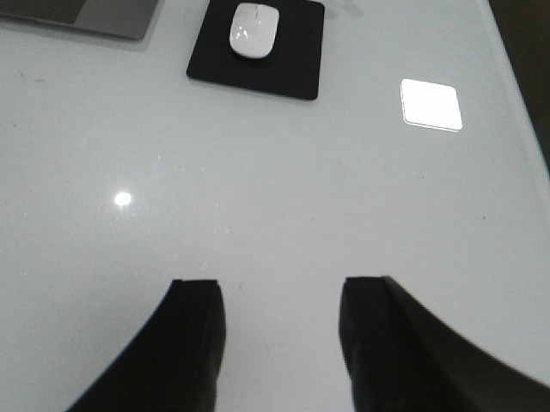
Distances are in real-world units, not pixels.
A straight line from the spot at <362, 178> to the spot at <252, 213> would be 133 mm long.
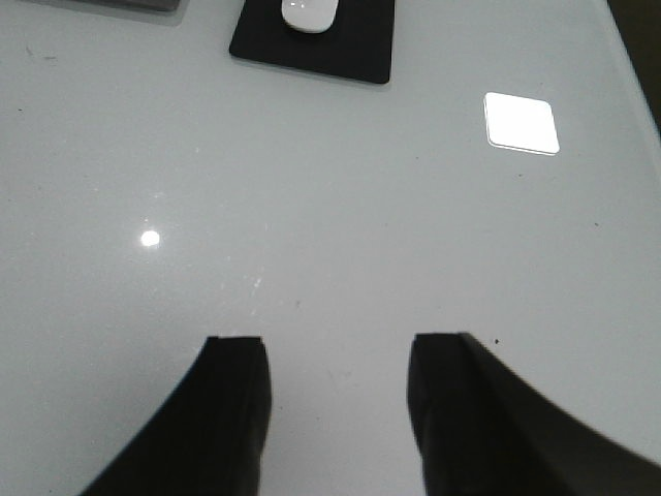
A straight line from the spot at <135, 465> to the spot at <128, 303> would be 303 mm long.
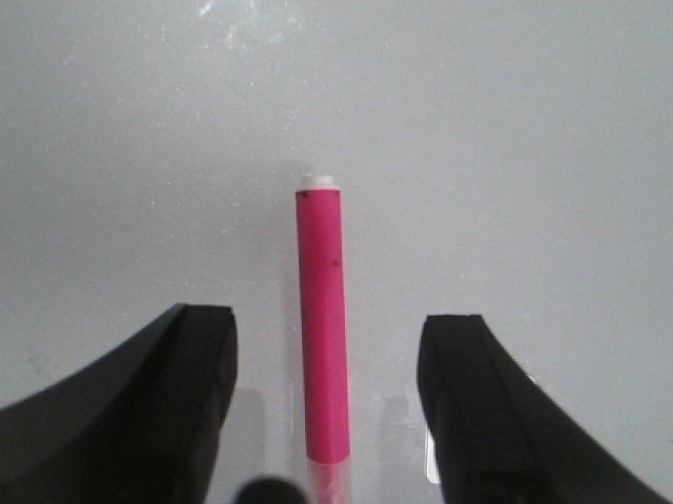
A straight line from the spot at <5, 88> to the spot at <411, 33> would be 143 mm long.
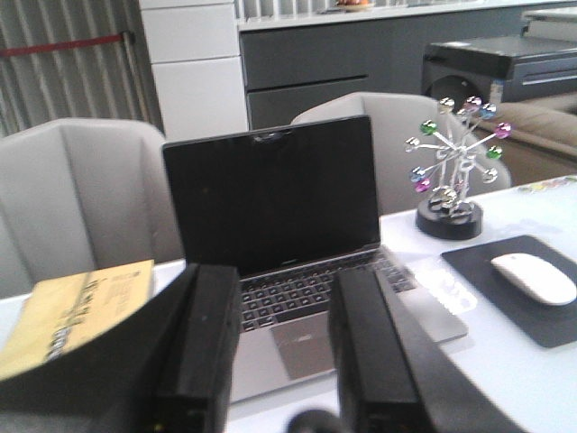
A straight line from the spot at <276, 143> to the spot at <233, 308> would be 514 mm long.
